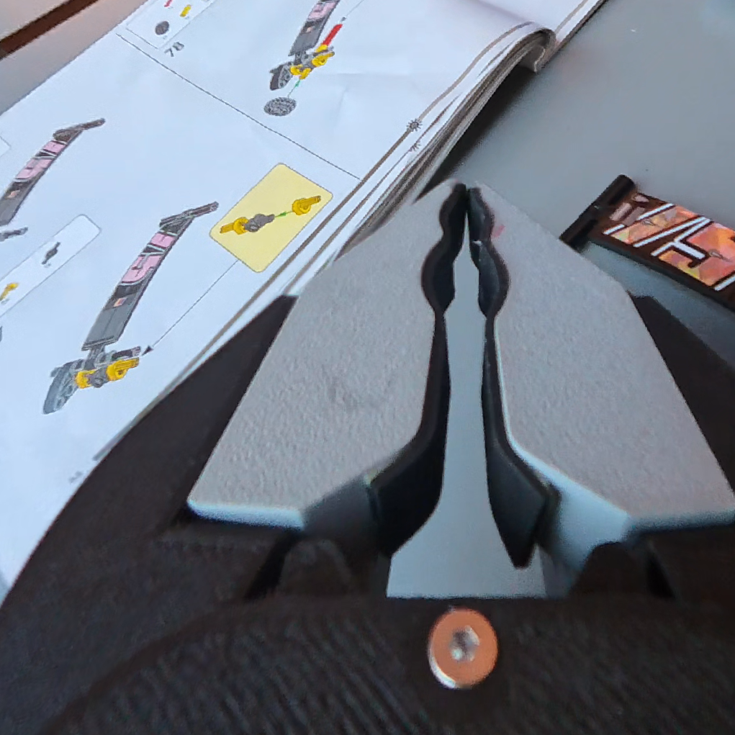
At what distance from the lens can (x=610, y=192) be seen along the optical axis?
186mm

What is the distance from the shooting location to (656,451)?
0.228 feet

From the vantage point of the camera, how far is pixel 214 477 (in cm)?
7.6

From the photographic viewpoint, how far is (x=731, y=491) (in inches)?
2.54

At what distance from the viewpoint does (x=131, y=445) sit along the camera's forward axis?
0.081 m

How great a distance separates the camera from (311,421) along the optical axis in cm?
8.0

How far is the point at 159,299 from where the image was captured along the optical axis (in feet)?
0.718

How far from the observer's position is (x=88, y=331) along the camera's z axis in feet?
0.736

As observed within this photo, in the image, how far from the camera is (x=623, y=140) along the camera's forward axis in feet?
0.661
